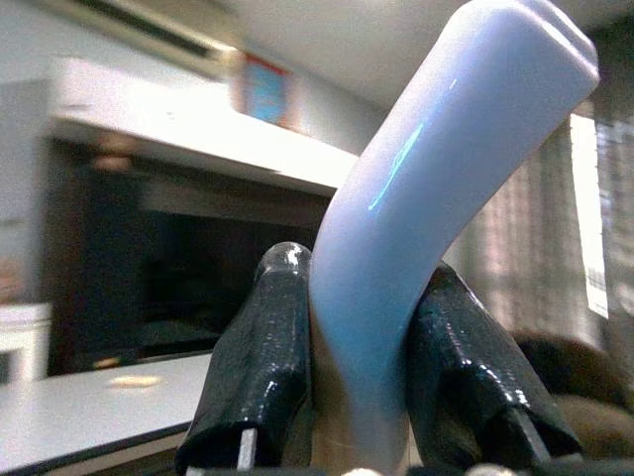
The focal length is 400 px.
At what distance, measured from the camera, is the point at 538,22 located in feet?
0.203

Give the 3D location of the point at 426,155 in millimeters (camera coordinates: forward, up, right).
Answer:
(64, 13, 17)

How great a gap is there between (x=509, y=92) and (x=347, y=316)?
0.044 m

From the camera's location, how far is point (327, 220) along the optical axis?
0.074 meters

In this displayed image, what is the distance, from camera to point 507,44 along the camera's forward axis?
0.204ft

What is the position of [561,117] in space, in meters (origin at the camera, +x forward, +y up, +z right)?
(0.066, 0.019, 0.040)

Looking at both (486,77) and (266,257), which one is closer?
(486,77)

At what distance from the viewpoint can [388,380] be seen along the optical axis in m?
0.070

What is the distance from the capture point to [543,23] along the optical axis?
62 mm

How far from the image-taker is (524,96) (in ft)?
0.208

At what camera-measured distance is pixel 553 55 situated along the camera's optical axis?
6.2 centimetres

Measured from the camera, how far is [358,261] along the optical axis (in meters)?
0.067

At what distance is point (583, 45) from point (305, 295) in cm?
6.2

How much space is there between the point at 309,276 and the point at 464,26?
50mm

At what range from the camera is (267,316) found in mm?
60

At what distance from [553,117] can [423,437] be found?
5.5 centimetres

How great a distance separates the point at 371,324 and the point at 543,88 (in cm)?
4.7

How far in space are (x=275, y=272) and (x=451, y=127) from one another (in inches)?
1.52

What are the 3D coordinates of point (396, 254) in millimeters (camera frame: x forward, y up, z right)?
(66, -3, 13)

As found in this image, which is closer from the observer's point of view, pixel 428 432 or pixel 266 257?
pixel 428 432

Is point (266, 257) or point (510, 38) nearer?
point (510, 38)
